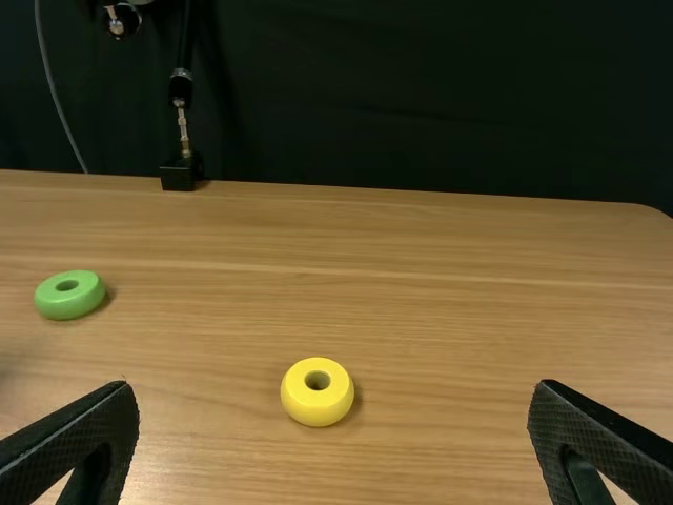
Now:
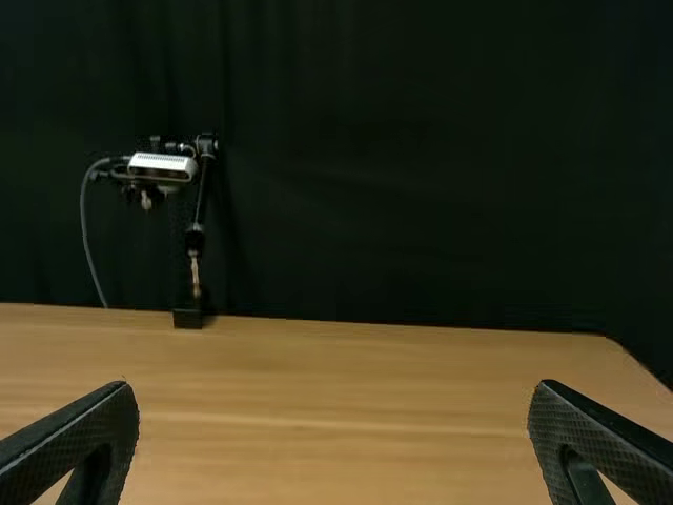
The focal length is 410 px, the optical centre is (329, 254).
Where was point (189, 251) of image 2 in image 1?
[175, 101]
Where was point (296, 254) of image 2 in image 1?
[297, 115]
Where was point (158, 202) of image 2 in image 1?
[131, 26]
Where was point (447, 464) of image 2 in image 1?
[469, 309]
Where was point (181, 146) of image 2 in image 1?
out of view
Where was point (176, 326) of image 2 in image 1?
[164, 189]
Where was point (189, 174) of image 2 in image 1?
out of view
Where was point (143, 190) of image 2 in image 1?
[110, 6]
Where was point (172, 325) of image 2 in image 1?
[161, 188]
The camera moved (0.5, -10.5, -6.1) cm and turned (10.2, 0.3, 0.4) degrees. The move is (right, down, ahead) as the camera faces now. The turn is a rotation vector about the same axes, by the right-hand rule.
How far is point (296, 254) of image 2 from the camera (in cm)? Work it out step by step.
Match in image 1: (297, 115)
Lens distortion: small
With the camera's turn undone = (297, 115) rotated by (-10.2, -0.3, -0.4) degrees = (296, 193)
Shift in y = 193 - 254 = -61 px
Pixels from centre = 193 - 254 = -61 px
Depth = (focal length * move down - pixels from centre * move ahead) / shift = (410 * (-10.5) - (-61) * (-6.1)) / (-61) = (-4305 - 372.1) / (-61) = -4677.1 / (-61) = 76.7 cm
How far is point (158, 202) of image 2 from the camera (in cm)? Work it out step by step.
Match in image 1: (131, 26)
Lens distortion: small
With the camera's turn undone = (131, 26) rotated by (-10.2, -0.3, -0.4) degrees = (142, 115)
Shift in y = 115 - 202 = -87 px
Pixels from centre = 115 - 254 = -139 px
Depth = (focal length * move down - pixels from centre * move ahead) / shift = (410 * (-10.5) - (-139) * (-6.1)) / (-87) = (-4305 - 847.9) / (-87) = -5152.9 / (-87) = 59.2 cm
